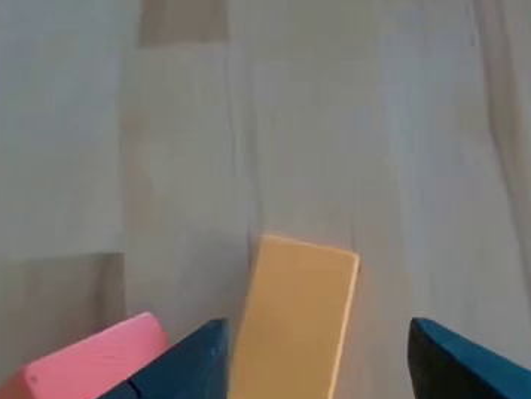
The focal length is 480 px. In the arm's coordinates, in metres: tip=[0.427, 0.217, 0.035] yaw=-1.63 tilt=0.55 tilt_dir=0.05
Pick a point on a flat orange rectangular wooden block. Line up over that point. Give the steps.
Flat orange rectangular wooden block: at (293, 372)
Where the gripper would land: (323, 339)
Offset right in the image ≈ -0.009 m
Offset up in the image ≈ -0.009 m
Image right, in the arm's axes = (cos(yaw), sin(yaw)) = (cos(-1.63), sin(-1.63)) = (-0.059, -0.998)
Image up, in the arm's axes = (-sin(yaw), cos(yaw)) = (0.998, -0.059)
Move = offset right × image right + offset up × image up = -0.009 × (-0.059, -0.998) + (-0.009) × (0.998, -0.059) = (-0.008, 0.010) m
Goal = tip + move = (0.427, 0.217) + (-0.008, 0.010) = (0.419, 0.227) m
Distance to move = √((-0.008)² + 0.010²) = 0.013 m
Lined up already (within 0.02 m)? 0.013 < 0.02, so yes
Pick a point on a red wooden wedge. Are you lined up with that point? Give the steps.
Red wooden wedge: at (79, 389)
Where the gripper would land: (323, 339)
Offset right in the image ≈ -0.064 m
Offset up in the image ≈ -0.013 m
Image right, in the arm's axes = (cos(yaw), sin(yaw)) = (cos(-1.63), sin(-1.63)) = (-0.059, -0.998)
Image up, in the arm's axes = (-sin(yaw), cos(yaw)) = (0.998, -0.059)
Move = offset right × image right + offset up × image up = -0.064 × (-0.059, -0.998) + (-0.013) × (0.998, -0.059) = (-0.009, 0.065) m
Goal = tip + move = (0.427, 0.217) + (-0.009, 0.065) = (0.418, 0.282) m
Distance to move = √((-0.009)² + 0.065²) = 0.066 m
Lined up (within 0.02 m)? 0.066 ≥ 0.02, so no
